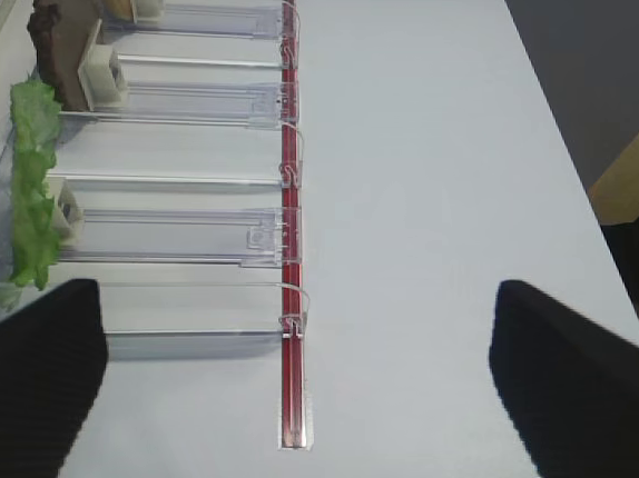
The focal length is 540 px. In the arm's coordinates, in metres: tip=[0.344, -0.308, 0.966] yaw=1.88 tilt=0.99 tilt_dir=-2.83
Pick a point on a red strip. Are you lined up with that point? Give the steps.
Red strip: at (291, 278)
Spot straight below the gripper: (297, 453)
Offset right in the picture ≈ -0.004 m
Offset up in the picture ≈ 0.095 m
Picture right, in the arm's axes = (cos(yaw), sin(yaw)) = (cos(1.88), sin(1.88)) = (-0.304, 0.953)
Picture up, in the arm's axes = (-sin(yaw), cos(yaw)) = (-0.953, -0.304)
Move = offset right × picture right + offset up × picture up = -0.004 × (-0.304, 0.953) + 0.095 × (-0.953, -0.304) = (-0.089, -0.033) m
New position = tip + move = (0.344, -0.308) + (-0.089, -0.033) = (0.255, -0.341) m
Distance to move = √((-0.089)² + (-0.033)²) = 0.095 m
Lined up (within 0.02 m)? 0.095 ≥ 0.02, so no
